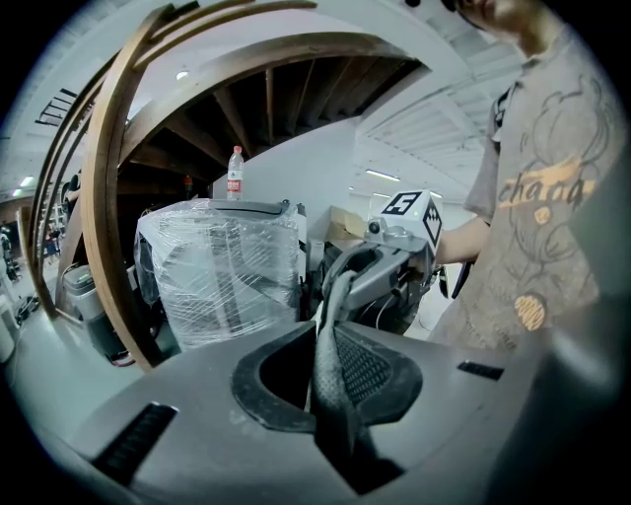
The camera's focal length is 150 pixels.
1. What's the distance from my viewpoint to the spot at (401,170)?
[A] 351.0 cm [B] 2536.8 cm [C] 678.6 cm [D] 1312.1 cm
A
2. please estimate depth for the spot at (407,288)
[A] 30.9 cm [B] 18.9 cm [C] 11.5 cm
B
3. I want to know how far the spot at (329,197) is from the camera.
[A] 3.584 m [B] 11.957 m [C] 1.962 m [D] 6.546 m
C
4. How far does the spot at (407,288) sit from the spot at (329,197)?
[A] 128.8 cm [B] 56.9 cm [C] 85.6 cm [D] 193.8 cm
D
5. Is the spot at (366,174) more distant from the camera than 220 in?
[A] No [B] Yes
A
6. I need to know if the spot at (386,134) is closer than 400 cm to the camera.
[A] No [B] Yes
B
